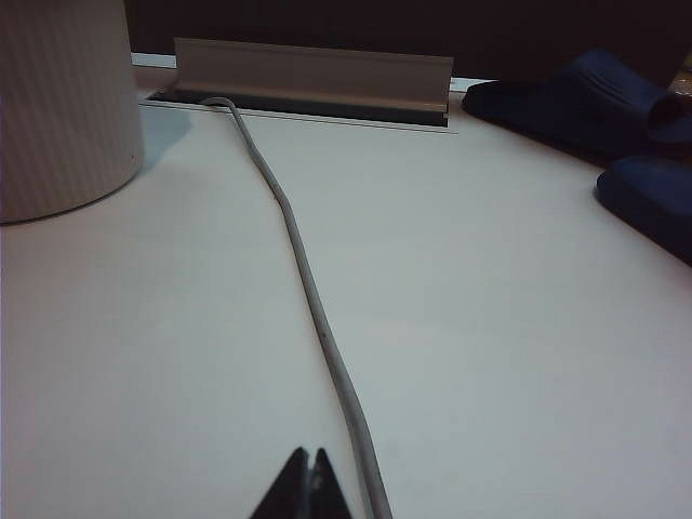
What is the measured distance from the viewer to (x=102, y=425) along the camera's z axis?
234mm

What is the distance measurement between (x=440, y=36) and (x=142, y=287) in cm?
49.9

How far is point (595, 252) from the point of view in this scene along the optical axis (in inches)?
14.37

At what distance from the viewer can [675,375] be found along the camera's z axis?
0.884 feet

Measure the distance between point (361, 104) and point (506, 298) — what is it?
1.275 feet

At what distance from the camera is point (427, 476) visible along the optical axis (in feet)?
0.713

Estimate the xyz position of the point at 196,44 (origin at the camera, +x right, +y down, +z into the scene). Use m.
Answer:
(-0.205, -0.279, 0.648)

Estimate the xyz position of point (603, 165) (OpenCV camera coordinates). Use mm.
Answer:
(251, -92, 494)

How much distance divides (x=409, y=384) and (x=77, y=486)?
15.8cm

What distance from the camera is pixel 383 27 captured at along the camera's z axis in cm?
63.5

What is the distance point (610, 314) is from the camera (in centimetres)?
31.0

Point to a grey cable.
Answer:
(315, 314)

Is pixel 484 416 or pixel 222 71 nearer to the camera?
pixel 484 416

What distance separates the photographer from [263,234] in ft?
1.230

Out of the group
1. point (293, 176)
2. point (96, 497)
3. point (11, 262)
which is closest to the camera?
point (96, 497)

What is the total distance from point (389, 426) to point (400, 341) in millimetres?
59

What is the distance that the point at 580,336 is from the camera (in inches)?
11.51

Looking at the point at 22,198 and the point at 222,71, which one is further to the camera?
the point at 222,71
